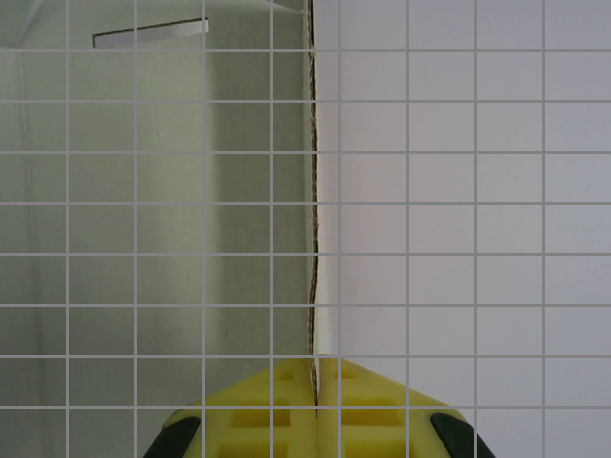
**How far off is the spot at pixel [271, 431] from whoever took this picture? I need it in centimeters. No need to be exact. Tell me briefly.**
It's roughly 6 centimeters from the lens.

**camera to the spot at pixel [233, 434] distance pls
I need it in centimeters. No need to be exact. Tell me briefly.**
I'd say 6 centimeters.

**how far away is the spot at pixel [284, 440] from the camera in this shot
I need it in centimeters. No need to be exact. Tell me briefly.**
Maybe 6 centimeters.

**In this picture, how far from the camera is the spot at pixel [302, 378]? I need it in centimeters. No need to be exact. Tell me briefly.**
Its depth is about 8 centimeters.

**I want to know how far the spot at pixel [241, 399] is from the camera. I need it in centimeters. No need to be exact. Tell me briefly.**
The spot at pixel [241, 399] sits about 7 centimeters away.

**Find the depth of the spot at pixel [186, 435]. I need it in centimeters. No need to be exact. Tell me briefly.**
That's 6 centimeters.

